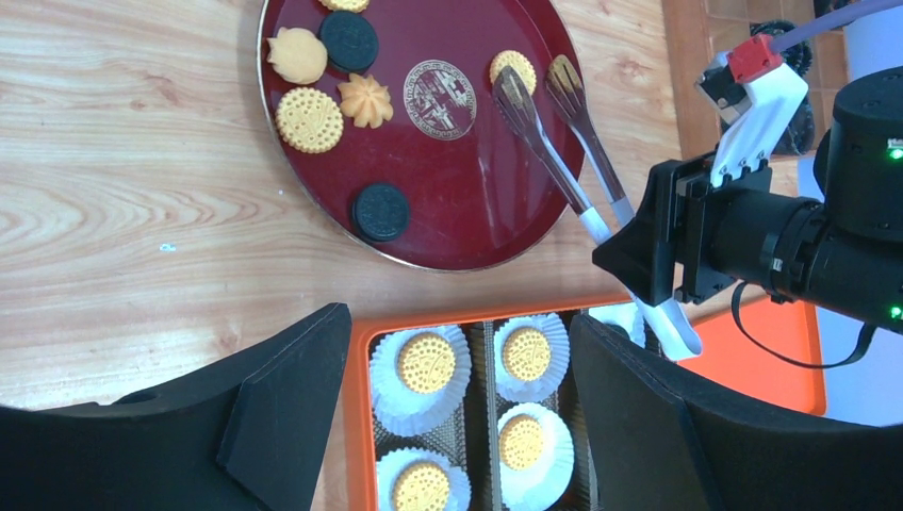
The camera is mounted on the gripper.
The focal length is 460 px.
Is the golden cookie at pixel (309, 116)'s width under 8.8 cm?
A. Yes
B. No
A.
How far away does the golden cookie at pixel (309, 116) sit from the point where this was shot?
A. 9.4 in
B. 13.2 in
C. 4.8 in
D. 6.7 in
B.
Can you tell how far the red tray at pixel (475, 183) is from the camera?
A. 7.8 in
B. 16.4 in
B.
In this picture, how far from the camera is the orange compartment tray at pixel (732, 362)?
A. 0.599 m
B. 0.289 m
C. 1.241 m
A.
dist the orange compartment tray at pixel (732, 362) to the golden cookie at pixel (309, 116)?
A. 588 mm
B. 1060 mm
A.
